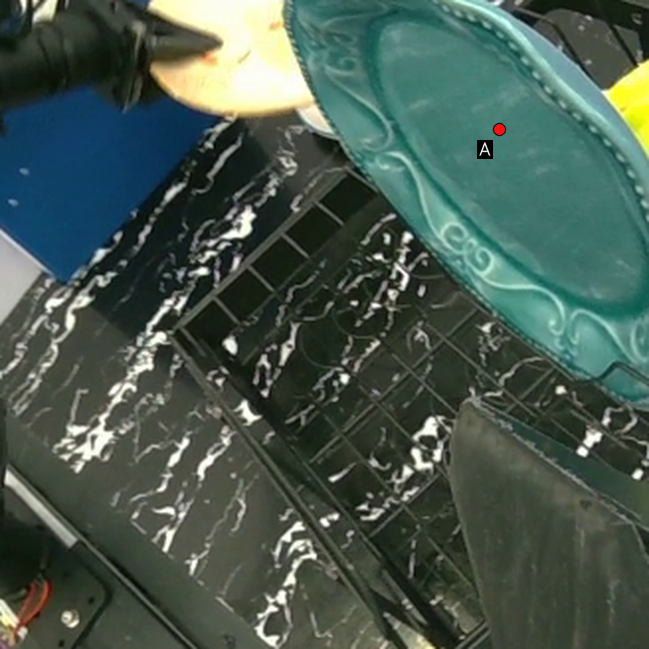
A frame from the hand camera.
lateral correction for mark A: right
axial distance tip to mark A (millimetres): 132
